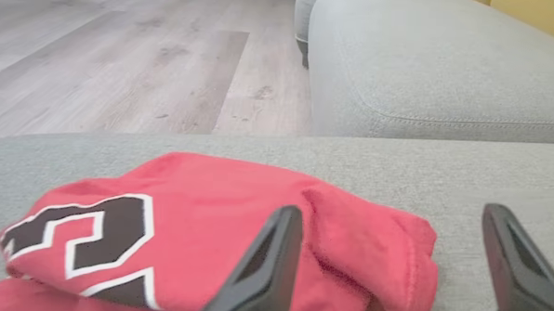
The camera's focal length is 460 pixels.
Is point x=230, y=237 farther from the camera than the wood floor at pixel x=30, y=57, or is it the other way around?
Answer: wood floor at pixel x=30, y=57
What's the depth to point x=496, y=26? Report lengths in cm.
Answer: 91.2
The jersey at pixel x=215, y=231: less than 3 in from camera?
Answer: Nope.
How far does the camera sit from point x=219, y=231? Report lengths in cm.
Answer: 17.7
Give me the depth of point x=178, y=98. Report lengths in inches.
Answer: 59.6
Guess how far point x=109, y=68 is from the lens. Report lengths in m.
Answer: 1.760
